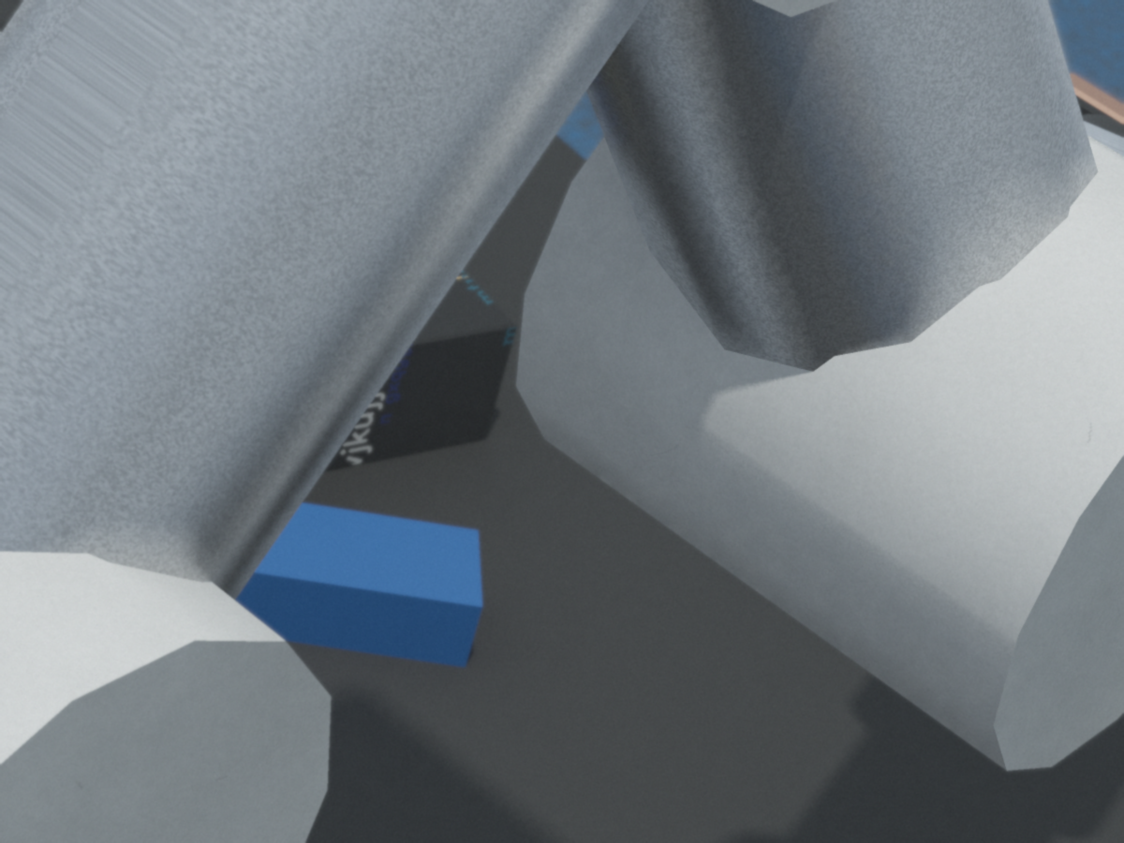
closest to lens, the spot at <654, 187> or the spot at <116, 368>:
spot at <116, 368>
the spot at <467, 336> camera range (cm):
79.7
range to the spot at <310, 165> (cm):
37.5
3D distance between the spot at <406, 593> and the spot at <154, 248> (cm):
36.6
less depth (the spot at <154, 248> vs the spot at <406, 593>):
spot at <154, 248>
the spot at <473, 580> camera distance (cm):
74.3
distance from the spot at <116, 368> to the spot at <473, 580> (cm):
37.4
